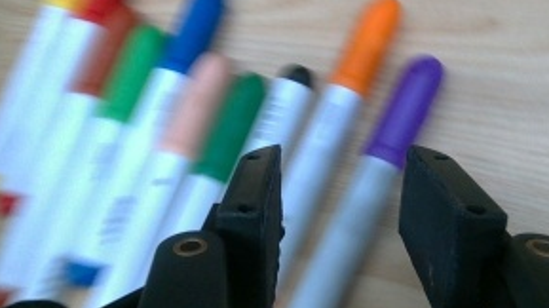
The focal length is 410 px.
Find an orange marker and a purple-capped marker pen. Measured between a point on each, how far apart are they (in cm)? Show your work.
Orange marker: pixel (314, 158), depth ≈ 15.1 cm
Purple-capped marker pen: pixel (348, 236), depth ≈ 14.3 cm
Difference in the image plane ≈ 2.9 cm
Depth difference = 15.1 − 14.3 = 0.8 cm
Distance = √(difference in the image plane² + depth difference²) = √(2.9² + 0.8²) = 3.0 cm
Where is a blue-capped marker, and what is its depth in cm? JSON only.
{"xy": [206, 6], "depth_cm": 17.9}
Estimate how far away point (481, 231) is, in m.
0.073
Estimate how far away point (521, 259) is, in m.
0.068
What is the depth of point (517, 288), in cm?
6.5
